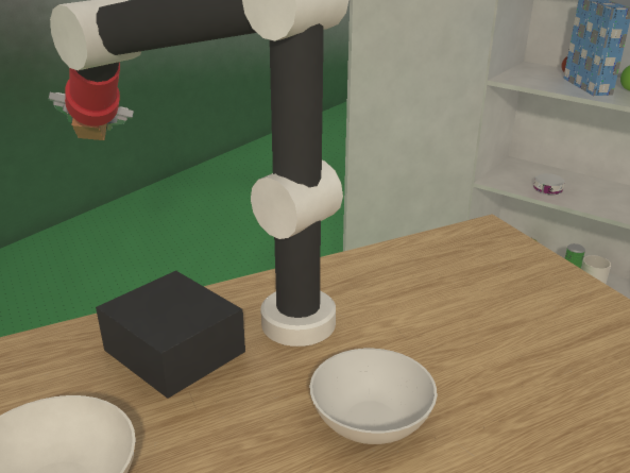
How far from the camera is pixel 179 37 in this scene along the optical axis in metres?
0.813

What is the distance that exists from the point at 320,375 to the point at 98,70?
50.5 cm

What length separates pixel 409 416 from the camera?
0.774 m

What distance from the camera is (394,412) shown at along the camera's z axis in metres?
0.787

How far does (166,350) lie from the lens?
0.787m

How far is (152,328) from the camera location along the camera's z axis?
0.824 m

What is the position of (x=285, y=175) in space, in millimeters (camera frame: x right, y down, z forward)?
(-35, -72, 811)

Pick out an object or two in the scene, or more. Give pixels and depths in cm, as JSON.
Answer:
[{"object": "box", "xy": [171, 332], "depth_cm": 81.8}, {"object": "bowl", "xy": [43, 465], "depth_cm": 71.9}]

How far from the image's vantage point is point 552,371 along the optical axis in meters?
0.859

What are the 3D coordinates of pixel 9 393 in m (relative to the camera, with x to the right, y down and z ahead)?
(-0.370, 0.191, 0.825)

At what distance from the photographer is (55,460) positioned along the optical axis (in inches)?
28.53

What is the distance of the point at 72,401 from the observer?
0.745 metres

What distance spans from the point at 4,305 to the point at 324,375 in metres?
2.115

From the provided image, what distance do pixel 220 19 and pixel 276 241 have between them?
273 mm
